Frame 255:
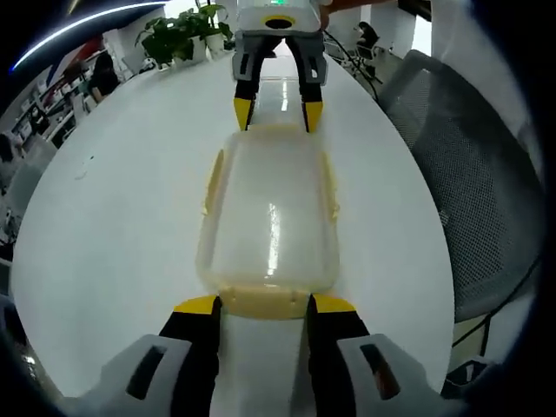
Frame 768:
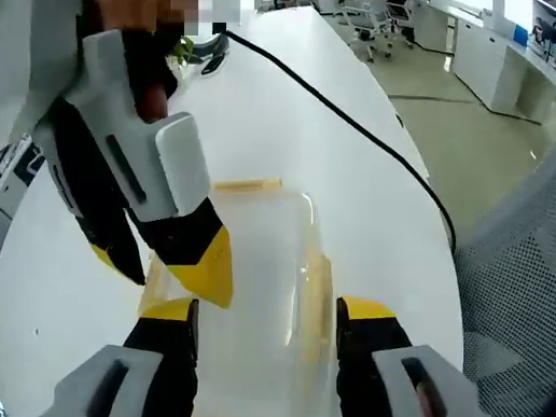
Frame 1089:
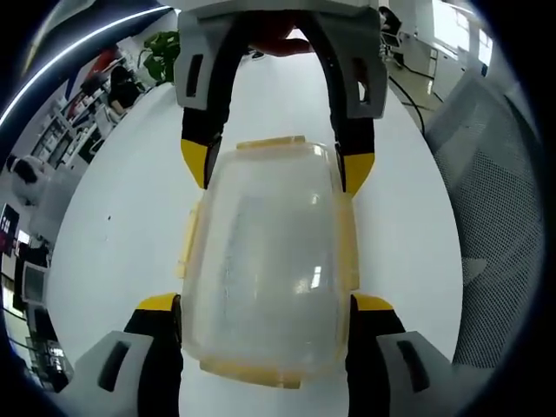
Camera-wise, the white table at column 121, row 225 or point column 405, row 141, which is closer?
point column 405, row 141

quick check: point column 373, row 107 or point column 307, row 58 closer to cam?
point column 373, row 107

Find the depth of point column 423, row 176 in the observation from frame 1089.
179mm

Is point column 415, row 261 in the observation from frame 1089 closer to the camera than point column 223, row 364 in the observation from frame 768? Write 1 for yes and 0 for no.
1

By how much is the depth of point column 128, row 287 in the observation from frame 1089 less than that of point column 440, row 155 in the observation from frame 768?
1018mm

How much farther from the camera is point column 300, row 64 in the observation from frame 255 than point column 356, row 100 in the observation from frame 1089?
78mm

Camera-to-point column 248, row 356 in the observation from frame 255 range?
101mm

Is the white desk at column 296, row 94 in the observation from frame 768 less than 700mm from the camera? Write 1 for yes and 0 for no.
1

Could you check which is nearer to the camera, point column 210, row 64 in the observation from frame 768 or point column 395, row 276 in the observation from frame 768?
point column 395, row 276 in the observation from frame 768

